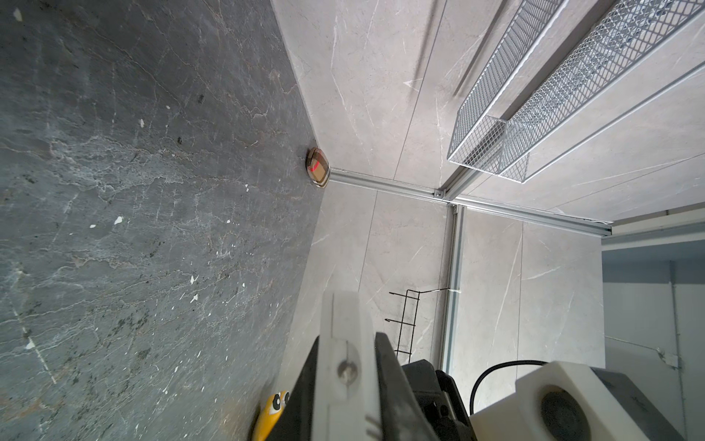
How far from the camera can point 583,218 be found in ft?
2.656

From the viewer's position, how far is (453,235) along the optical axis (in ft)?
2.745

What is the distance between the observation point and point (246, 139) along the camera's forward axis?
327 mm

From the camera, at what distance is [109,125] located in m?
0.165

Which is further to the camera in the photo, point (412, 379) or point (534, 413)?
point (412, 379)

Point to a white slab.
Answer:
(343,316)

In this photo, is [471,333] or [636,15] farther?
[471,333]

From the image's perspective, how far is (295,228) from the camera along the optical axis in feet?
1.965

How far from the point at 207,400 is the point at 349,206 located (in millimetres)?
627

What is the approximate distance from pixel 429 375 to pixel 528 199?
0.802m

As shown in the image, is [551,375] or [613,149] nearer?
[551,375]

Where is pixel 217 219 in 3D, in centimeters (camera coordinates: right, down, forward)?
(-16.3, 1.1, 29.7)

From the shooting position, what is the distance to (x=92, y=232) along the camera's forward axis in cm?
16.6

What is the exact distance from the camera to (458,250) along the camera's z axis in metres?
0.815

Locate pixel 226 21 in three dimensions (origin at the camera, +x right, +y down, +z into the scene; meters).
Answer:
(-0.128, -0.179, 0.251)

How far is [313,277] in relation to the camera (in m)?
0.823

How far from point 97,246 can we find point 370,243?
0.730m

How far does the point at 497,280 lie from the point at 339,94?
0.726 metres
